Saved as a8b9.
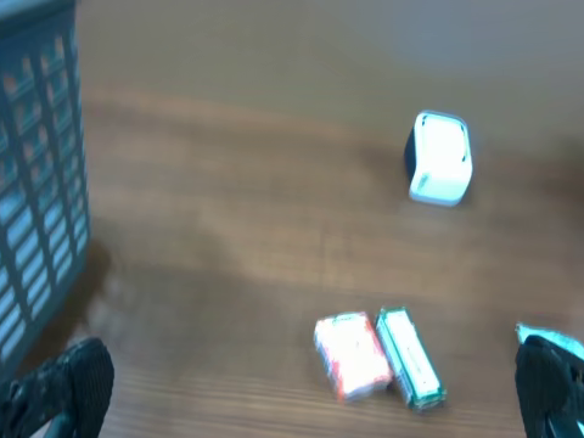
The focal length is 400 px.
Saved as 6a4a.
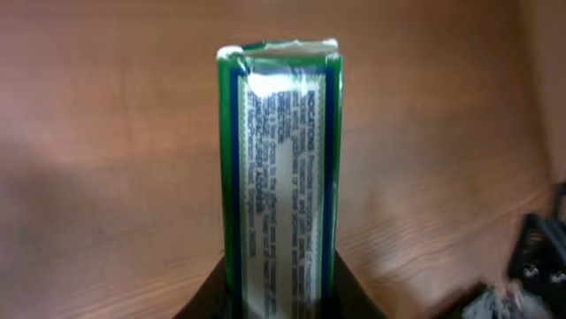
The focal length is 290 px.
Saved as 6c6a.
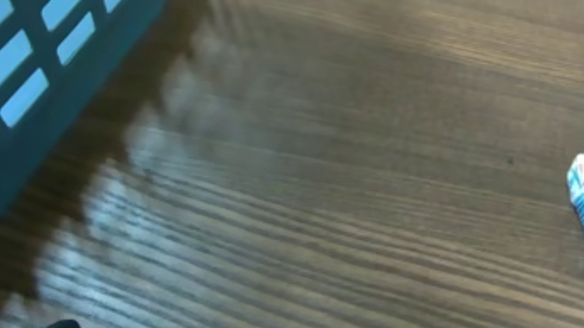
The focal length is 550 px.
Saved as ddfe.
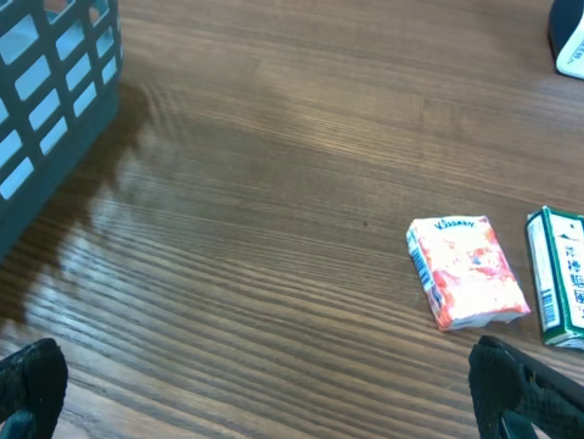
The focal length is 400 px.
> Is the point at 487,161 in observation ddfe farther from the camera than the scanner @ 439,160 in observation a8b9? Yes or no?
No.
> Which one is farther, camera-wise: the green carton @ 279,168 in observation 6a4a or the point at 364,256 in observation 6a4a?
point at 364,256 in observation 6a4a
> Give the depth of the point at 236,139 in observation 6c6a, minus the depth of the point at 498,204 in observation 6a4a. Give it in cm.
-31
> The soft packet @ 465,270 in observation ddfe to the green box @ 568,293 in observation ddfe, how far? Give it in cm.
7
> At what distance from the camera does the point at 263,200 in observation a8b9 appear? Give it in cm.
55
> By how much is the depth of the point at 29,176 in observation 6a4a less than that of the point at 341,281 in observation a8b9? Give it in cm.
21
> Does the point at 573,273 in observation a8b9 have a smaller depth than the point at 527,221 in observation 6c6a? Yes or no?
No.
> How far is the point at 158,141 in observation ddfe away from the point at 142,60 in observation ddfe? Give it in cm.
11
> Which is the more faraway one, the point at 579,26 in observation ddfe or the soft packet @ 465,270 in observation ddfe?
point at 579,26 in observation ddfe
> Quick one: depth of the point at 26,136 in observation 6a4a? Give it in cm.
25
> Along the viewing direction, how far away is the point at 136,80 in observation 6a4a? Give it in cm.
30
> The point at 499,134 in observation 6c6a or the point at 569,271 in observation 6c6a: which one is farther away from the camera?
point at 499,134 in observation 6c6a
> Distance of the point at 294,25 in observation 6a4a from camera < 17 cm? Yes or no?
No.
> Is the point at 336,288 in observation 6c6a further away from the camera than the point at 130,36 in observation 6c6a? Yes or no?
No.
